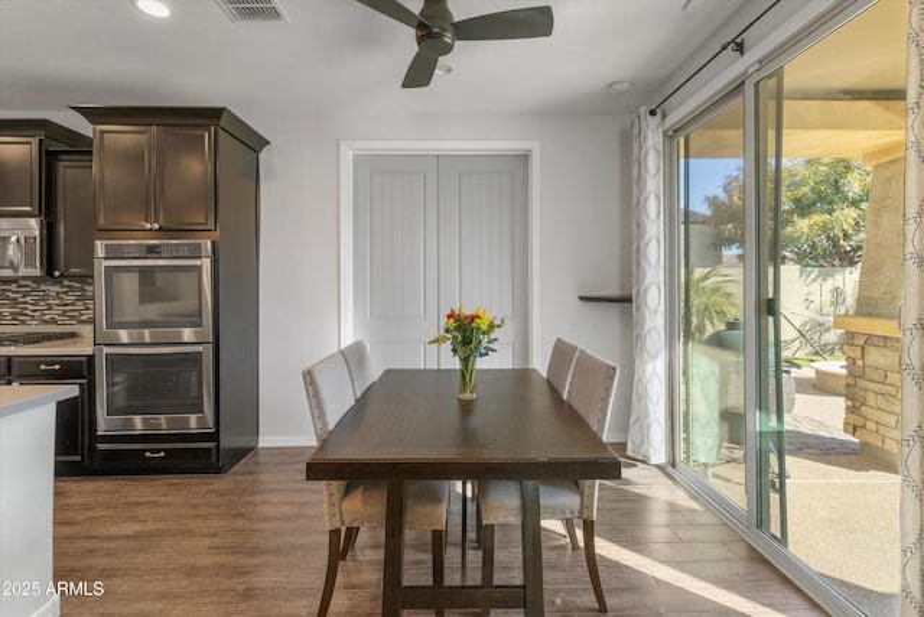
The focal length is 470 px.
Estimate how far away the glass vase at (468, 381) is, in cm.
199.9
